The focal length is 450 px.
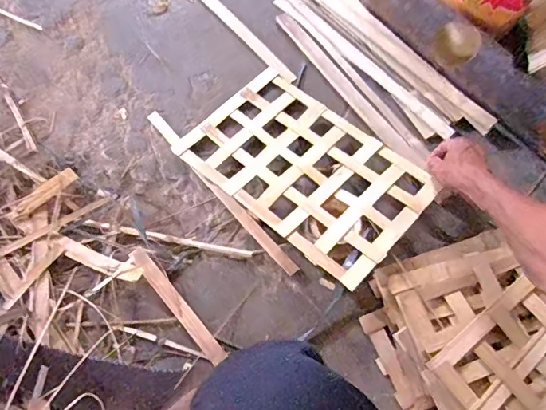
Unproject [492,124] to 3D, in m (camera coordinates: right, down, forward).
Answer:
(0.342, -0.124, 0.740)

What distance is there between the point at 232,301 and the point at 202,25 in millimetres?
501

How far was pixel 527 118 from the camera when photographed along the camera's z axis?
745mm

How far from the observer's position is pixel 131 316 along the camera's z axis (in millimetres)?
604

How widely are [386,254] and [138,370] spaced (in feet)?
1.174

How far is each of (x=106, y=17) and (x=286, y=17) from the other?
1.049 ft

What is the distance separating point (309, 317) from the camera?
625 millimetres

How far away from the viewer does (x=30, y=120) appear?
2.351 ft

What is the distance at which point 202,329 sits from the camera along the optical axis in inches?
23.51

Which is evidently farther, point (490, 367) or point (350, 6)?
point (350, 6)

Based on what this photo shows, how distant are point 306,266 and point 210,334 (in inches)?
6.43

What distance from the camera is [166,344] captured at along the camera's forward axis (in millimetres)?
592

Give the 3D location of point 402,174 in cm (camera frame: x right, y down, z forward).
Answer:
(19.1, -4.4, 68.9)

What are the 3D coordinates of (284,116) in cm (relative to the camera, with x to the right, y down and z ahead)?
(1.7, -14.0, 73.7)

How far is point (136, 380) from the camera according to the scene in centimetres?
54.7

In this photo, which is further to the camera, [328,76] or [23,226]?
[328,76]

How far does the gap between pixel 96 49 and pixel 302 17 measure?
0.365 meters

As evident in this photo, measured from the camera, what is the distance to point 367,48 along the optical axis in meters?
0.801

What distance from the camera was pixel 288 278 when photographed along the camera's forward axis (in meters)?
0.639

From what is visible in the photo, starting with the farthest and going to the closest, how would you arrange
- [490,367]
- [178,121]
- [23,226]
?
[178,121]
[23,226]
[490,367]

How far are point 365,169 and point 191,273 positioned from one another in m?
0.299

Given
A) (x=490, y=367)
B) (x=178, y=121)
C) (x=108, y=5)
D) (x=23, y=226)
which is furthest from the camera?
(x=108, y=5)

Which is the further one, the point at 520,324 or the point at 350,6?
the point at 350,6
